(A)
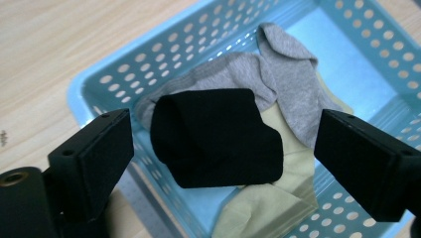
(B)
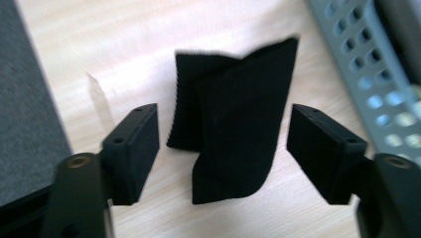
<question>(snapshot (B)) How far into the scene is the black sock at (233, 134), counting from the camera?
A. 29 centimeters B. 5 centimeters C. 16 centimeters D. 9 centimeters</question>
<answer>C</answer>
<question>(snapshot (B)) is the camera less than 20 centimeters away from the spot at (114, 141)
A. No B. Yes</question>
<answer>B</answer>
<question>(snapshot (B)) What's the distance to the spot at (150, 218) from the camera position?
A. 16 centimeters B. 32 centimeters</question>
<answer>A</answer>
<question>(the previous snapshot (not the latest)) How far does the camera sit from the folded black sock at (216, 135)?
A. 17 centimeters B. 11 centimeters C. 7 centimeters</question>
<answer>A</answer>
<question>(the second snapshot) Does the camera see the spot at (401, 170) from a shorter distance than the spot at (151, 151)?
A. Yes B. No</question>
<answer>A</answer>
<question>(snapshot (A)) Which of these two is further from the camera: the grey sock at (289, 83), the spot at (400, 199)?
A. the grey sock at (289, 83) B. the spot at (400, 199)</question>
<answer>A</answer>
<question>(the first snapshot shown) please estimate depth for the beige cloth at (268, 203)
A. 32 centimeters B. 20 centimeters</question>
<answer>B</answer>
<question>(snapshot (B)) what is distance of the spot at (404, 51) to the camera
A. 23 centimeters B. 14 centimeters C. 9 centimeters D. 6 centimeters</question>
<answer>B</answer>
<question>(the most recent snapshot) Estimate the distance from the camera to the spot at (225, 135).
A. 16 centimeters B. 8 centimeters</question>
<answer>A</answer>
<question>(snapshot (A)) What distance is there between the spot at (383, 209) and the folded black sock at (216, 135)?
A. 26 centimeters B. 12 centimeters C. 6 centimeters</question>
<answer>B</answer>
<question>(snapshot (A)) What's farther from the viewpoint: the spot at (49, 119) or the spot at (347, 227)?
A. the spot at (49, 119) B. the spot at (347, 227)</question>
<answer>A</answer>
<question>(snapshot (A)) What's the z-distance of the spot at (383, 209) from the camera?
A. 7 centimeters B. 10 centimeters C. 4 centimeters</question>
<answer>A</answer>
